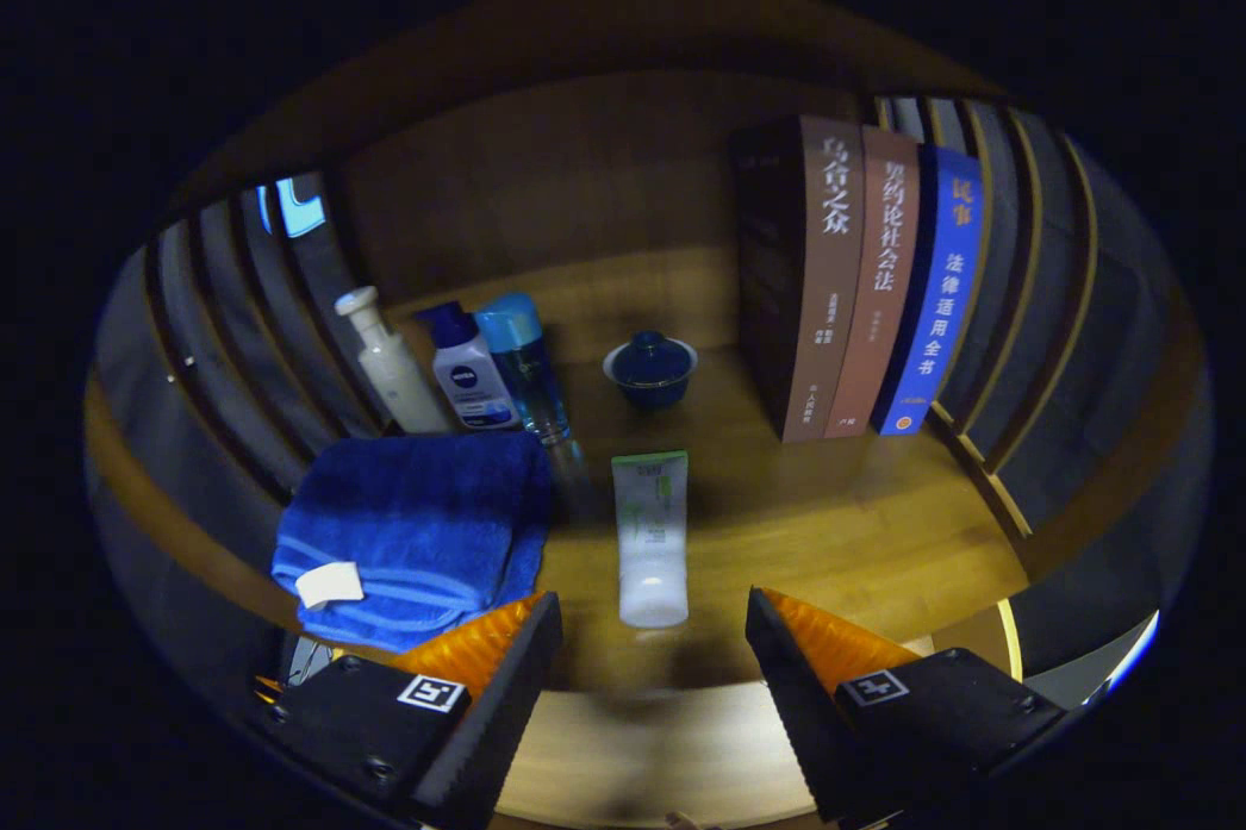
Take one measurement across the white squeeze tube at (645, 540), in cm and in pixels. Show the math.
Real size ≈ 3.8 cm
Edges: (618, 540), (686, 540)
Size in pixels = 686 - 618 = 68 px
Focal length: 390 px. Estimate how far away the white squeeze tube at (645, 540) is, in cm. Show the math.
Distance from the camera = focal length · real size / size in pixels = 390 · 3.8 / 68 = 21.8 cm
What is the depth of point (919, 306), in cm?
18.9
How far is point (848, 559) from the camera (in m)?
0.211
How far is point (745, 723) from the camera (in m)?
0.149
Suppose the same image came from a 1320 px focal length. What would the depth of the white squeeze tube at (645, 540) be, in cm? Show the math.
Distance from the camera = focal length · real size / size in pixels = 1320 · 3.8 / 68 = 73.8 cm
